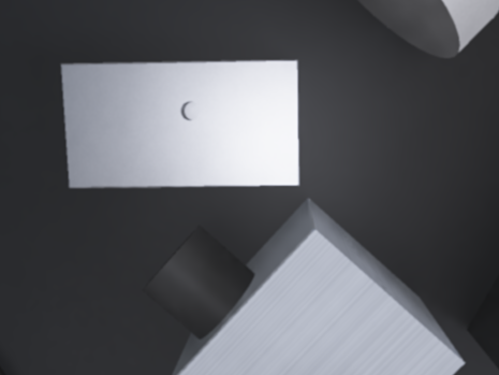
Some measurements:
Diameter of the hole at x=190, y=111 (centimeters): 0.7
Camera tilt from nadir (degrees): 9
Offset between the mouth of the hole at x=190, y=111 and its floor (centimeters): 0.7
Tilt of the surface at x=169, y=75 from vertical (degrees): 90
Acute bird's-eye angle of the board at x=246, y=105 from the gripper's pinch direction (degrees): 2
